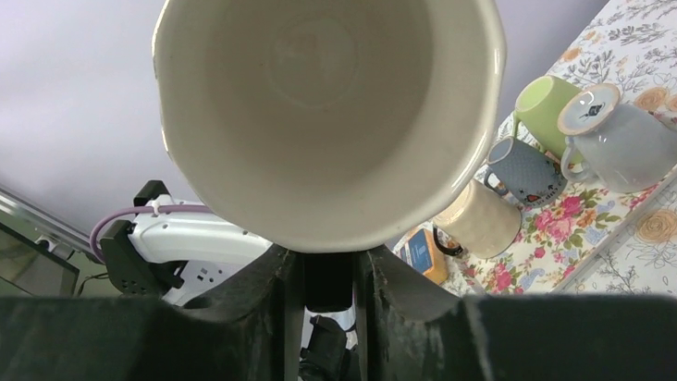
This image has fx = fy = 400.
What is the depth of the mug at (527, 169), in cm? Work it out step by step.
Physical size ≈ 6.5 cm
Edges: (514, 195), (537, 150)
Size in the image = √((537 − 514)² + (195 − 150)²) = 51 px
Depth = focal length × physical size ÷ size in the image = 400 × 6.5 ÷ 51 = 51.0 cm
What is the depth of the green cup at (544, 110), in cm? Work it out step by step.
Physical size ≈ 7.9 cm
Edges: (537, 139), (553, 77)
Size in the image = √((553 − 537)² + (139 − 77)²) = 64 px
Depth = focal length × physical size ÷ size in the image = 400 × 7.9 ÷ 64 = 49.4 cm
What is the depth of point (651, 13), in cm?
56.6
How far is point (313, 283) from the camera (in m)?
0.127
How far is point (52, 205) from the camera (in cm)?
81.7
